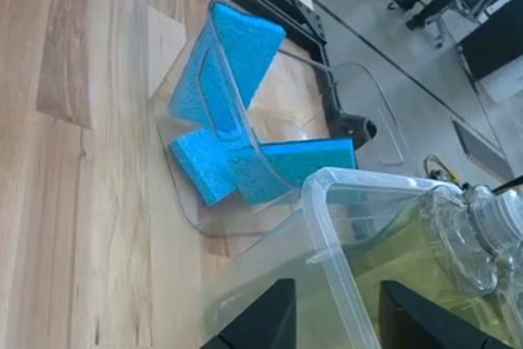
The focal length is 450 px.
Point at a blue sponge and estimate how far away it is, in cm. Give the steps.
Pixel: (250, 35)
Edges: (202, 127), (250, 15)
Span in the image = sqrt((250 - 202)^2 + (127 - 15)^2) = 122 px
Actual span ≈ 10.2 cm
Distance = focal length * actual span / span in the image = 450 * 10.2 / 122 = 37.6 cm
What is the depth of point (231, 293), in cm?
31.6
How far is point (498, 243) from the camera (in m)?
0.232
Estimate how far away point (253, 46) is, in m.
0.375
